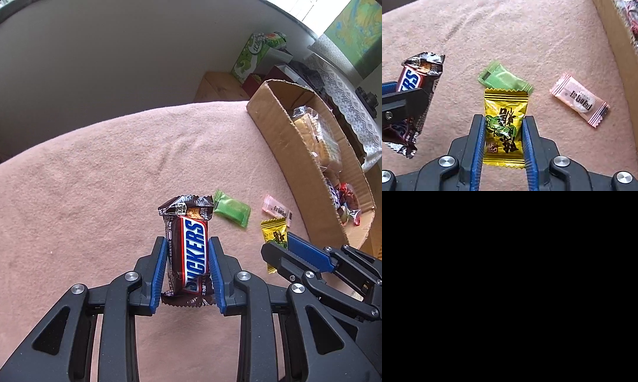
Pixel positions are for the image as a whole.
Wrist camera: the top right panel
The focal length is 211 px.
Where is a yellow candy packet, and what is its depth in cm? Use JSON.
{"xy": [504, 126], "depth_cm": 11.7}
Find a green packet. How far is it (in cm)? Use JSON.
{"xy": [503, 80], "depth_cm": 18.0}
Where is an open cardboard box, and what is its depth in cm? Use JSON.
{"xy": [612, 13], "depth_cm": 13.9}
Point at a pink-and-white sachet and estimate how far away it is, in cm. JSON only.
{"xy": [579, 99], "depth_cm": 15.9}
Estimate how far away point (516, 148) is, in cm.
11.3
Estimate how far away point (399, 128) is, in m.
0.12
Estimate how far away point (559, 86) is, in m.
0.17
